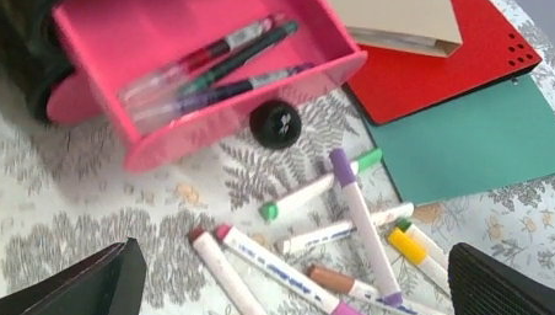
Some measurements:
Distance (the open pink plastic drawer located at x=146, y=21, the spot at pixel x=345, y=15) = 21.7 cm
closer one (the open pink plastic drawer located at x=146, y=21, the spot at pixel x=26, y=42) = the spot at pixel x=26, y=42
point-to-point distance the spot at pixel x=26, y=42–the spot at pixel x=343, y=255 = 24.0 cm
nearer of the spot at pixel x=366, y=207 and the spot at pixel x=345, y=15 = the spot at pixel x=366, y=207
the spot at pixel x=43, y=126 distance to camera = 34.7 cm
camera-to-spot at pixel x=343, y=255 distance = 37.8 cm
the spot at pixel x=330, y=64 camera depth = 31.9 cm
